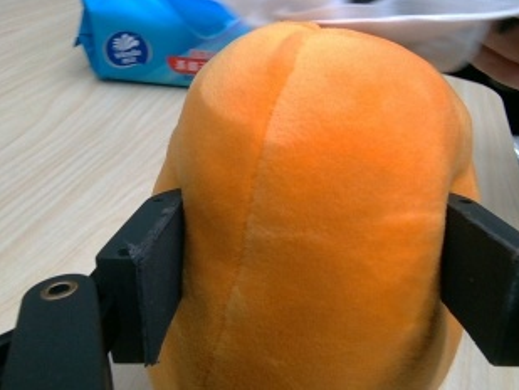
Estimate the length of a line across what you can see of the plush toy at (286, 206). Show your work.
Actual size ≈ 5.6 cm
Edge pixels: (183, 204), (443, 211)
Size in the image = √((443 − 183)² + (211 − 204)²) = 260 px
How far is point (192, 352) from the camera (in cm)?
7.8
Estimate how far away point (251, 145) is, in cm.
7.1
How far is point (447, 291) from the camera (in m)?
0.081
